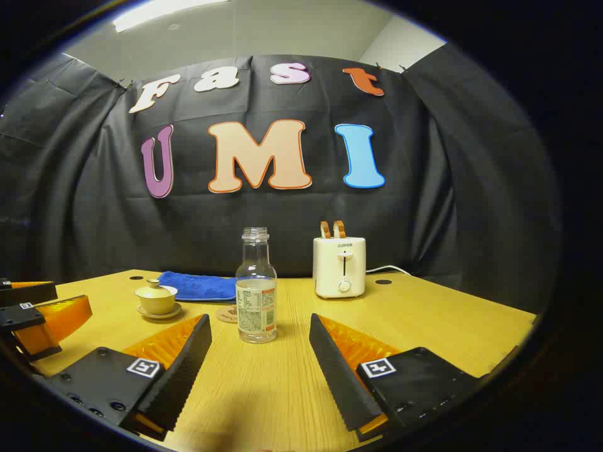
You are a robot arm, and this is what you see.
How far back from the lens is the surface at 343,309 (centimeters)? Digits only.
37.5
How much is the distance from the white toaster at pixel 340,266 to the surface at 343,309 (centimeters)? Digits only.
10.7
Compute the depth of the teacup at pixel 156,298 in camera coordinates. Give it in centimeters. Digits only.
24.8
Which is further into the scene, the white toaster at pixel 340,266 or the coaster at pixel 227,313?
white toaster
